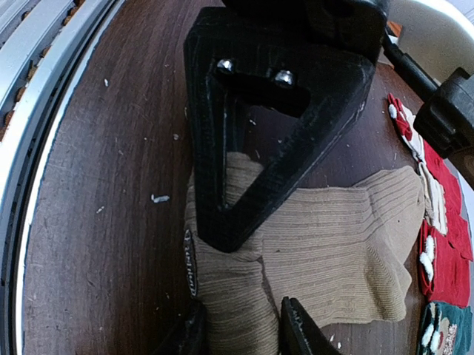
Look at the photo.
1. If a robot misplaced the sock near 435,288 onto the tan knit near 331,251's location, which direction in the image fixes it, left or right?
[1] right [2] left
1
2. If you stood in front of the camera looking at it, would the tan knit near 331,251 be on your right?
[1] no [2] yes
1
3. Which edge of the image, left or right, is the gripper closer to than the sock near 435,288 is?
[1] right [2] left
2
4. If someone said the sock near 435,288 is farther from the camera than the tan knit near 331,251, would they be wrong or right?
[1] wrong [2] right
2
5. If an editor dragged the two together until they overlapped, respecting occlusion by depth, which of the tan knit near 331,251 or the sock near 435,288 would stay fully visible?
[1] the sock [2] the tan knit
2
